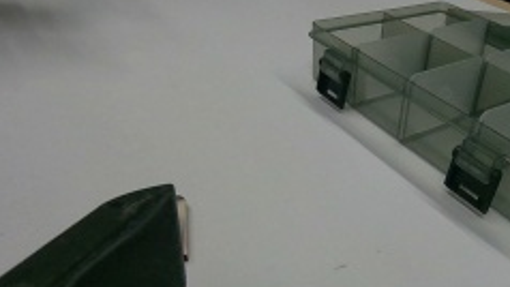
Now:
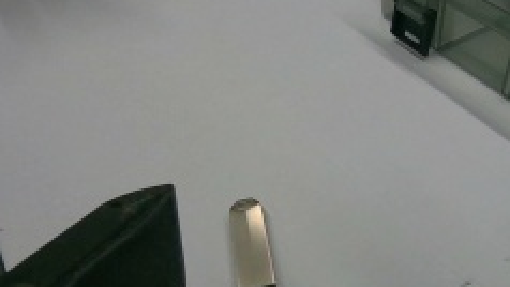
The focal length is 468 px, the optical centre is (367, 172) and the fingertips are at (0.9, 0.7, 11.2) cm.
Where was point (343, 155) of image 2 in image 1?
[261, 173]
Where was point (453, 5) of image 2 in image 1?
[363, 70]
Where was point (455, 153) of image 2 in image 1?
[352, 178]
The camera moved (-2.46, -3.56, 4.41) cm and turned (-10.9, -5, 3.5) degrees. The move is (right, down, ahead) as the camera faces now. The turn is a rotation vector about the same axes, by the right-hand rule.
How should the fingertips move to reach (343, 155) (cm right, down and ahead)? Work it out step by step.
Same point in image 1: (261, 173)
Lens distortion: small
Without the rotation = (261, 173) rotated by (10.9, 5, -3.5) degrees = (299, 89)
Disparity in y = 89 - 155 = -66 px
Pixels from centre = 89 - 172 = -83 px
Depth = (focal length · move down - pixels from centre · move ahead) / disparity = (468 · (-3.56) - (-83) · 4.41) / (-66) = (-1666.08 - (-366.03)) / (-66) = -1300.05 / (-66) = 19.7 cm
Right of the camera = (x - centre x) · depth / focal length = (343 - 367) · 19.7 / 468 = -1.0 cm
Down from the camera = (y - centre y) · depth / focal length = (155 - 172) · 19.7 / 468 = -0.7 cm
Offset = (right, down, depth) - fingertips = (-1.0, -0.7, 19.7) - (0.9, 0.7, 11.2) = (-1.9, -1.4, 8.5) cm
Between the fingers? no
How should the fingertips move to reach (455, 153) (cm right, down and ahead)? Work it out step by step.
Same point in image 1: (352, 178)
Lens distortion: small
Without the rotation = (352, 178) rotated by (10.9, 5, -3.5) degrees = (391, 88)
Disparity in y = 88 - 153 = -65 px
Pixels from centre = 88 - 172 = -84 px
Depth = (focal length · move down - pixels from centre · move ahead) / disparity = (468 · (-3.56) - (-84) · 4.41) / (-65) = (-1666.08 - (-370.44)) / (-65) = -1295.64 / (-65) = 19.9 cm
Right of the camera = (x - centre x) · depth / focal length = (455 - 367) · 19.9 / 468 = 3.7 cm
Down from the camera = (y - centre y) · depth / focal length = (153 - 172) · 19.9 / 468 = -0.8 cm
Offset = (right, down, depth) - fingertips = (3.7, -0.8, 19.9) - (0.9, 0.7, 11.2) = (2.8, -1.5, 8.7) cm
Between the fingers? no
